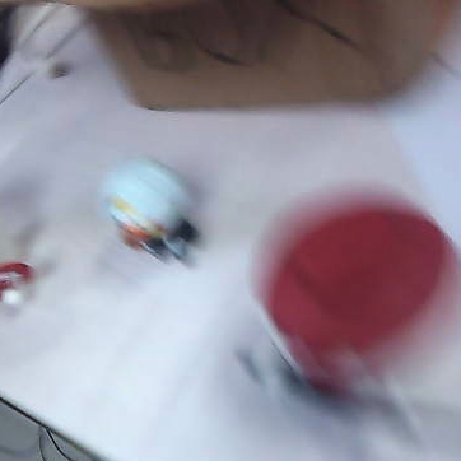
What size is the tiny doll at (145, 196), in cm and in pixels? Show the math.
Real size ≈ 5.4 cm
Edge pixels: (130, 162), (174, 256)
Apparent size = √((174 − 130)² + (256 − 162)²) = 104 px
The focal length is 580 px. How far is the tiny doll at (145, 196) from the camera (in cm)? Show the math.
Depth = focal length × real size ÷ apparent size = 580 × 5.4 ÷ 104 = 30.1 cm
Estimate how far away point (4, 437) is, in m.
1.330
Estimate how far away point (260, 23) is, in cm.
29.7
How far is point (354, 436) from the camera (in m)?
0.227
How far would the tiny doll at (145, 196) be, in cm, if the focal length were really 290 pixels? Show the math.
Depth = focal length × real size ÷ apparent size = 290 × 5.4 ÷ 104 = 15.1 cm
